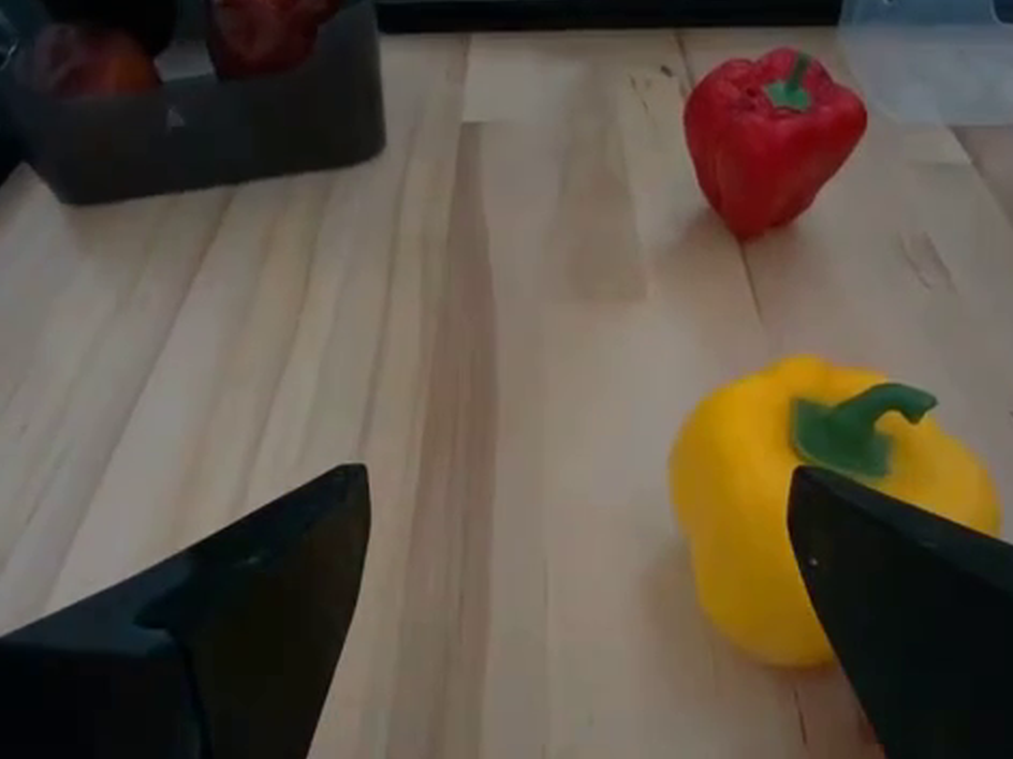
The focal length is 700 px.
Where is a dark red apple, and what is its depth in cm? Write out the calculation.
Position in the image: (254, 28)
Endpoints: (209, 34), (316, 34)
Span in the image = 316 − 209 = 107 px
True span ≈ 5.0 cm
Distance from the camera = focal length × true span ÷ span in the image = 700 × 5.0 ÷ 107 = 32.7 cm
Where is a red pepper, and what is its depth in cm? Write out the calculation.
Position in the image: (773, 118)
Endpoints: (706, 76), (818, 188)
Span in the image = √((818 − 706)² + (188 − 76)²) = 158 px
True span ≈ 6.8 cm
Distance from the camera = focal length × true span ÷ span in the image = 700 × 6.8 ÷ 158 = 30.1 cm
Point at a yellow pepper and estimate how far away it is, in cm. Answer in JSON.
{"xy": [816, 414], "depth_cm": 17.1}
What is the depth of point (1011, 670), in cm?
6.5
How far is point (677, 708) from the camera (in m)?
0.200
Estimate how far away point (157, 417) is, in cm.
27.0
